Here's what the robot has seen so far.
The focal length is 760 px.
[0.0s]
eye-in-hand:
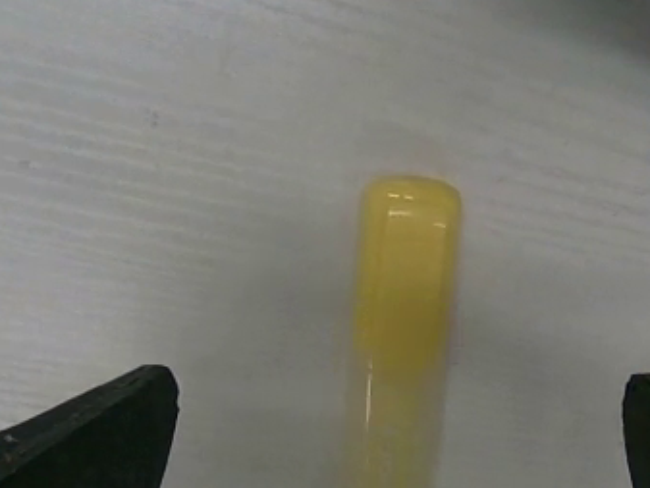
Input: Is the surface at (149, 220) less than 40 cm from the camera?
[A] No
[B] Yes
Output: B
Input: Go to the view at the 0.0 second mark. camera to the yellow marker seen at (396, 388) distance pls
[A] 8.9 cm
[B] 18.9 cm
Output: B
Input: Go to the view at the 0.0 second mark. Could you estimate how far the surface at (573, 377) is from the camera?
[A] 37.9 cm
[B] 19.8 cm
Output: B
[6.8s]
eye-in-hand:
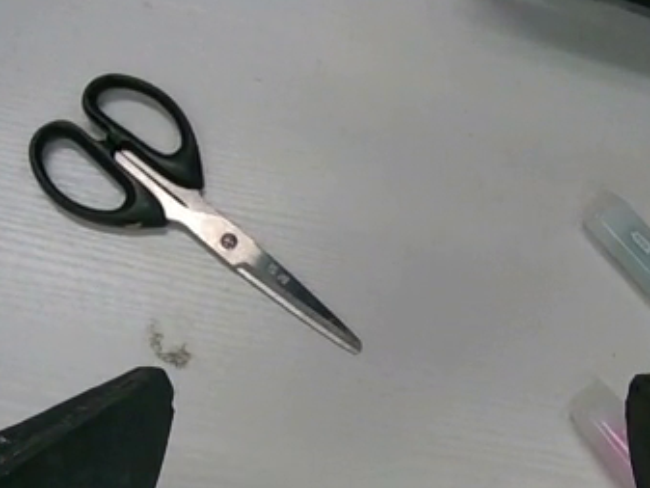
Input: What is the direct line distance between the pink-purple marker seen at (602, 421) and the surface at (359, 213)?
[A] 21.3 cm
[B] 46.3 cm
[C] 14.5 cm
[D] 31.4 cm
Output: C
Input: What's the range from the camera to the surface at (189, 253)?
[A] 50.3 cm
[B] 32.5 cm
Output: B
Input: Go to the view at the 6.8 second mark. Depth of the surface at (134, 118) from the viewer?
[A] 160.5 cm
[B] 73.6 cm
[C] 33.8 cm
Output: C
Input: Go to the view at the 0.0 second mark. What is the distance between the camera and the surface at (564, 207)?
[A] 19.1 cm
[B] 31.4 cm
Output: A
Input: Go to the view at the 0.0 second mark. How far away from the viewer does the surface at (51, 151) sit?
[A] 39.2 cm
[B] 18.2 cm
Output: B
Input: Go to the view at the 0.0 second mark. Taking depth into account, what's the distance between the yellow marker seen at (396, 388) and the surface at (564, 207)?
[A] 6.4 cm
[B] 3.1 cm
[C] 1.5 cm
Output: A
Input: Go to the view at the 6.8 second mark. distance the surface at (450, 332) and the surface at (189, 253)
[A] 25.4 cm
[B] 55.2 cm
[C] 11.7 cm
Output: C
